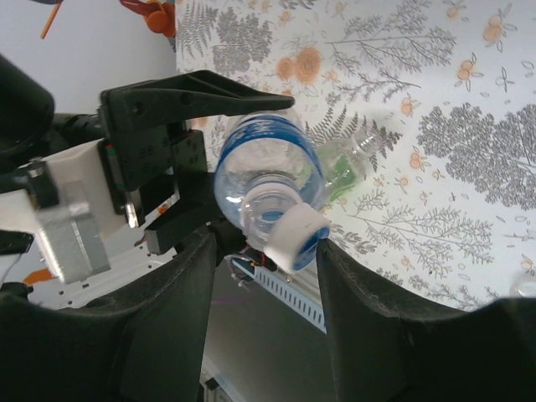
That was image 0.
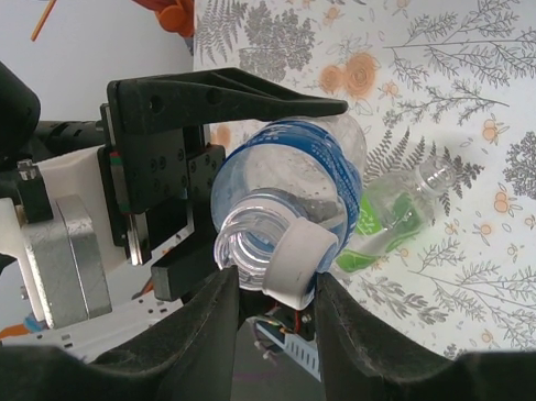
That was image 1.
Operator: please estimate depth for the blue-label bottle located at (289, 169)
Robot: 17.2 cm.
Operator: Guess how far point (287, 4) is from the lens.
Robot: 53.0 cm.
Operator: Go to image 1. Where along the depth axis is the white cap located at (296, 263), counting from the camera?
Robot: 14.0 cm.
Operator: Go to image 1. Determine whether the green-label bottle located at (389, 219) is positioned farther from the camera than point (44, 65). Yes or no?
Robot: No.
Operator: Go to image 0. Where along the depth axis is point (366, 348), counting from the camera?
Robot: 7.2 cm.
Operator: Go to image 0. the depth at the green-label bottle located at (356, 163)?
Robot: 41.3 cm.
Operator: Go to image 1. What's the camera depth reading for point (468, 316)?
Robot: 37.9 cm.
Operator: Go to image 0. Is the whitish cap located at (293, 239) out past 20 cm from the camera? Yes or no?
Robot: No.
